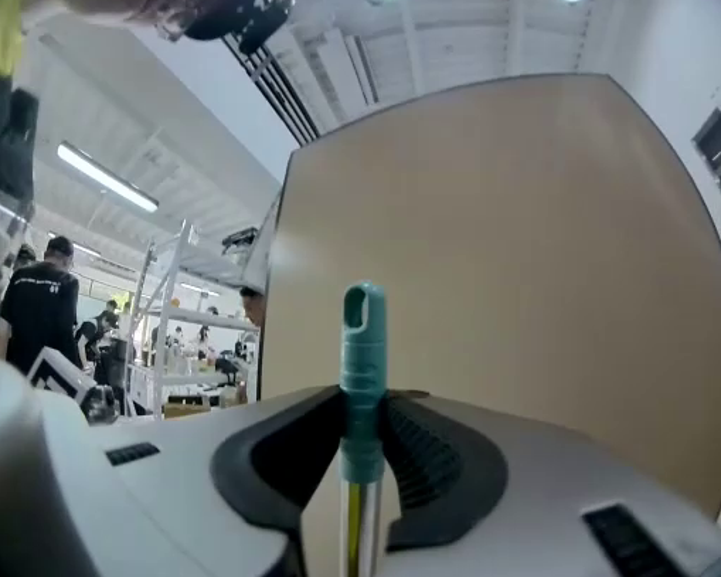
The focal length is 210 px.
**Question:** When you look at this picture and think about how far things are from the camera, which would you say is nearer, the spot at (257, 150) or the spot at (320, 278)?
**Answer:** The spot at (320, 278)

**Question:** closer to camera: the spot at (207, 220) or the spot at (548, 359)?
**Answer:** The spot at (548, 359)

**Question:** Straight-line distance, the spot at (207, 220) to the spot at (320, 278)? Round it.
**Answer:** 125 inches

**Question:** Work out which of the spot at (411, 382) and the spot at (366, 391) is closer to the camera.
**Answer:** The spot at (366, 391)

**Question:** Using depth, how far is the spot at (548, 359) from the spot at (411, 382)? Round it.
**Answer:** 7 inches

**Question:** Report the point-to-point distance between the spot at (257, 150) and the spot at (366, 391). Round it.
**Answer:** 70 inches

